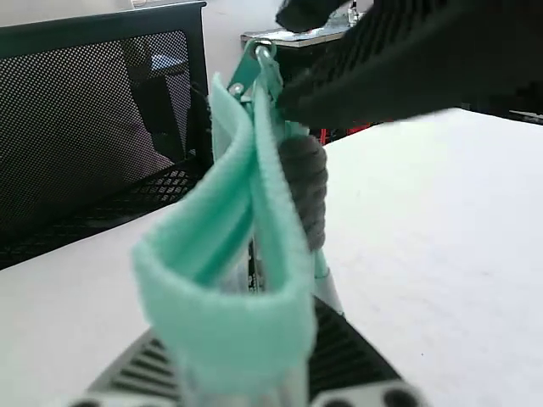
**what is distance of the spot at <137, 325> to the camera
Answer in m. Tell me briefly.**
0.303 m.

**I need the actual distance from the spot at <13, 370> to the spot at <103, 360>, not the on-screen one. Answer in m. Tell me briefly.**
Best guess: 0.076 m.

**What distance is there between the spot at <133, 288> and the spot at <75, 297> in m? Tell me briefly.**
They're about 0.057 m apart.

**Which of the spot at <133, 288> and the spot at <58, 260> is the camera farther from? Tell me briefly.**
The more distant is the spot at <58, 260>.

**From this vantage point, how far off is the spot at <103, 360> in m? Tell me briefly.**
The camera is 0.281 m from the spot at <103, 360>.

